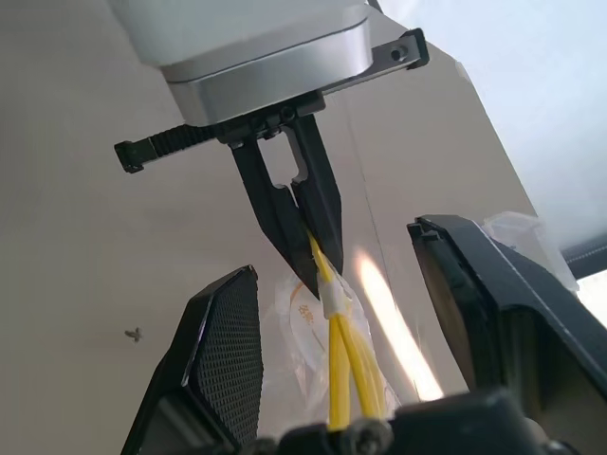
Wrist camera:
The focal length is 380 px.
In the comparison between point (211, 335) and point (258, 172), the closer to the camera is point (211, 335).
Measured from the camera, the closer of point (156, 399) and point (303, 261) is point (156, 399).
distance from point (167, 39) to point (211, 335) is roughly 6.9 cm
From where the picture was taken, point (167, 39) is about 8.8 cm away.
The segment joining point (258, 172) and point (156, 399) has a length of 10.5 cm.
